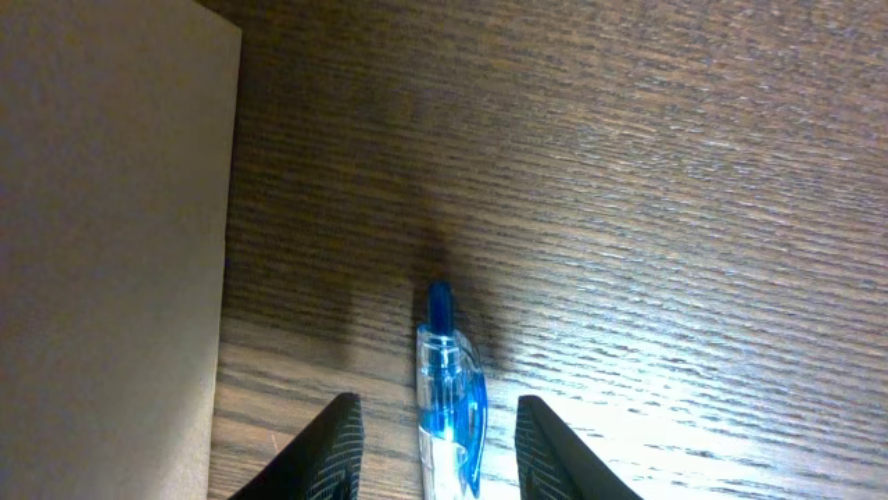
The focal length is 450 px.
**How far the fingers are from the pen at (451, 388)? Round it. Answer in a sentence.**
The gap from the gripper tips to the pen at (451, 388) is around 1 centimeter.

